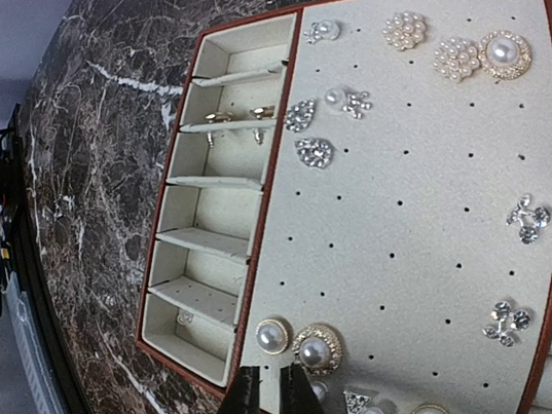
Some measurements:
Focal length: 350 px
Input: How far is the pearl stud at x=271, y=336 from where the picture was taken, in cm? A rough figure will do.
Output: 11 centimeters.
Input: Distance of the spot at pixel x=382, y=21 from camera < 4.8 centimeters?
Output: No.
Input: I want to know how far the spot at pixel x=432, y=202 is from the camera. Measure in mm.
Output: 87 millimeters.
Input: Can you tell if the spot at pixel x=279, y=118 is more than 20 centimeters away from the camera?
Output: No.
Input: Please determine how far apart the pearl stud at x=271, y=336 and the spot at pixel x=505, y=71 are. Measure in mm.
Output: 104 millimeters.
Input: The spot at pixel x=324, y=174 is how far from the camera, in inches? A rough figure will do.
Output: 4 inches.
